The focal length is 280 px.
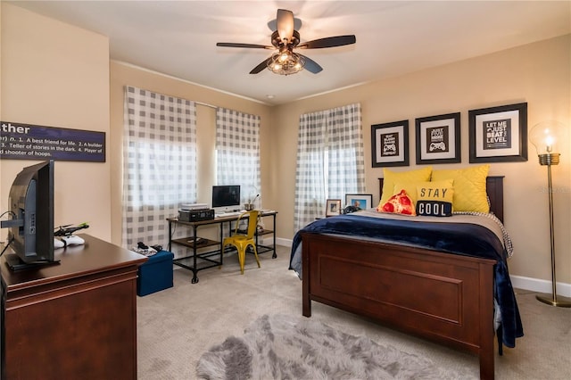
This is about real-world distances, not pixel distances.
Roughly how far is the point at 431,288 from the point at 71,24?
12.0 feet

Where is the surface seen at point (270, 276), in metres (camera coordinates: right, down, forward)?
(-0.19, 1.09, 3.60)

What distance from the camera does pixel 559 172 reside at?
113 inches

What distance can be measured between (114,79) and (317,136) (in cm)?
288

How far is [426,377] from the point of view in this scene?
1.70 metres

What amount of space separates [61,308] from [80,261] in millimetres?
221

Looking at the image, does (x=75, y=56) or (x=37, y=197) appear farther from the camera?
(x=75, y=56)

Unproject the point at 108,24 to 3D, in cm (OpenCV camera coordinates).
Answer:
(-160, -150, 256)

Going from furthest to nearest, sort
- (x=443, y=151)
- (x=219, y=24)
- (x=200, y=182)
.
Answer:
(x=200, y=182), (x=443, y=151), (x=219, y=24)

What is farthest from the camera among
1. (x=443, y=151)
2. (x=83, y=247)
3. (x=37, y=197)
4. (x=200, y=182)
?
(x=200, y=182)

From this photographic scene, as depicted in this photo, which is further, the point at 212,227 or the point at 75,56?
the point at 212,227

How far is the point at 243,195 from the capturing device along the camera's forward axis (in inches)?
189

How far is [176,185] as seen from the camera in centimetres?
386

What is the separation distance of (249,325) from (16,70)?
2.82 m

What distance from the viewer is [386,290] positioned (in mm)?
2053

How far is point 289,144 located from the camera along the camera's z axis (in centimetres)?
509

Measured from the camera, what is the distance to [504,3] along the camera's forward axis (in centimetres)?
229

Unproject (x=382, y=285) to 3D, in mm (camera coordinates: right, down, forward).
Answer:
(708, 702, 2074)

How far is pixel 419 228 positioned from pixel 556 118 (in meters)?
2.28

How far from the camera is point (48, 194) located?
117cm

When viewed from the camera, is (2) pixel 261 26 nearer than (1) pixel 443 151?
Yes

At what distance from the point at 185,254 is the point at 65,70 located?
2519 mm

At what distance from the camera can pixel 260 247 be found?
4.82 m
